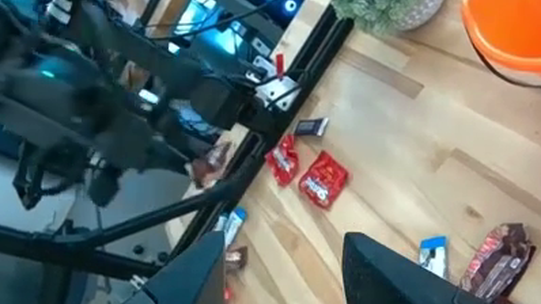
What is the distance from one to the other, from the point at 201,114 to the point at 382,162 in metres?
0.290

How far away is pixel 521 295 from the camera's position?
40.4 centimetres

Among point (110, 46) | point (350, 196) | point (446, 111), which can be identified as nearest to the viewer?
point (446, 111)

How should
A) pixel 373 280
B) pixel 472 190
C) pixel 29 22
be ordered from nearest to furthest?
pixel 373 280 → pixel 29 22 → pixel 472 190

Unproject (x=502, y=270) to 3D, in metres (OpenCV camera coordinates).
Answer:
(0.215, 0.110, 0.408)

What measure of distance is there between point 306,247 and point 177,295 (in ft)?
1.912

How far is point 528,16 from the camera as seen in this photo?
16.99 inches

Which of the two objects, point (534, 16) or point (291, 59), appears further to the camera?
point (291, 59)

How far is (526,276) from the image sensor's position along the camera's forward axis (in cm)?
40.8

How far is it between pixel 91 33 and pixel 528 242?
0.606 metres

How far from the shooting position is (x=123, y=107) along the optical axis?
43.0 cm

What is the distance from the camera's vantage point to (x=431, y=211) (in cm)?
50.7

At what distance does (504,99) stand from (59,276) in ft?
7.943

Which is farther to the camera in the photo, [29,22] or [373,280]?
[29,22]

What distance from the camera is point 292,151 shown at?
73.6 cm

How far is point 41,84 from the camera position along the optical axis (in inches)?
14.29

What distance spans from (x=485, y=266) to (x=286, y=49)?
58.0cm

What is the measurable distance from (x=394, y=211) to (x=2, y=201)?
4.276 meters

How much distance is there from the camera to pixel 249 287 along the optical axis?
702mm

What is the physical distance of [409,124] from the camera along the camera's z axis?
578mm

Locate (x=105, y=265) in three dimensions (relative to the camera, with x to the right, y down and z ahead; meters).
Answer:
(-0.292, 0.201, 0.758)

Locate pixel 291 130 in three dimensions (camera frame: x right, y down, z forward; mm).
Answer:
(36, -35, 769)

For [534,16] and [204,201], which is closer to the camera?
[534,16]
